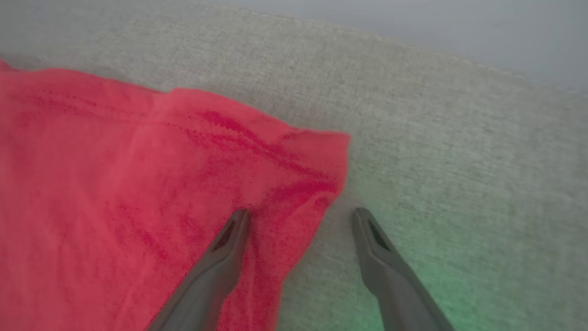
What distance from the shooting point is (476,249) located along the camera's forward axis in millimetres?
114

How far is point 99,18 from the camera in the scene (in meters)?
0.171

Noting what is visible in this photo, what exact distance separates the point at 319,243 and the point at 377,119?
0.236 feet

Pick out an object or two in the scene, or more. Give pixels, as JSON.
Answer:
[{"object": "pale floor", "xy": [429, 21]}, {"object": "garment", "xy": [321, 161]}]

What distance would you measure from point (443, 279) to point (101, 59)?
22.7 cm

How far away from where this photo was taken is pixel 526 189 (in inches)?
4.74

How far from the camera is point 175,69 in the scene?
15.5cm

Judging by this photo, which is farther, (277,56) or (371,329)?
(277,56)

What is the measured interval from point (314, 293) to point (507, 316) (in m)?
0.083

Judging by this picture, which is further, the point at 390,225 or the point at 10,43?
the point at 10,43

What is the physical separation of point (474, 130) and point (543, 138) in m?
0.032

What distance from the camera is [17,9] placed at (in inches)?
6.93

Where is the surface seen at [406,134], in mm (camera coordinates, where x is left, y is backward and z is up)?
(-59, -134, 16)

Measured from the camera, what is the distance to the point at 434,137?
132 millimetres

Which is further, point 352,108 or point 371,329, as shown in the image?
point 352,108

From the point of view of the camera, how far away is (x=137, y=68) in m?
0.157

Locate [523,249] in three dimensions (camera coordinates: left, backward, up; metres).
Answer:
(-0.104, -0.112, -0.038)

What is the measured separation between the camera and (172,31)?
16.3 cm
